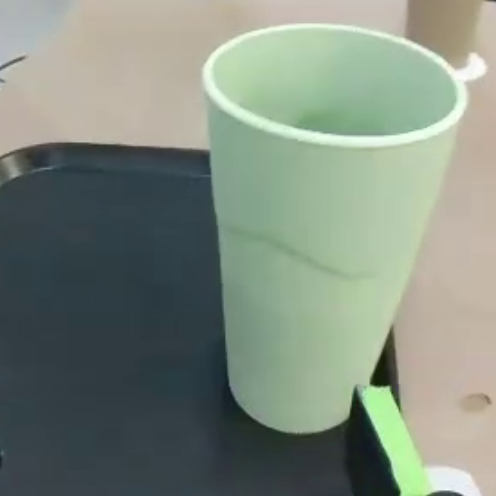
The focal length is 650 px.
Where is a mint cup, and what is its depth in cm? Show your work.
Position in the image: (359, 92)
Endpoints: (219, 235), (428, 218)
Size in pixels = √((428 - 219)² + (235 - 218)²) = 210 px
Real size ≈ 7.1 cm
Depth = focal length × real size / size in pixels = 650 × 7.1 / 210 = 22.0 cm
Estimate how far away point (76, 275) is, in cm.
36.3
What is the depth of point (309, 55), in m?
0.237
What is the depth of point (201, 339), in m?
0.323
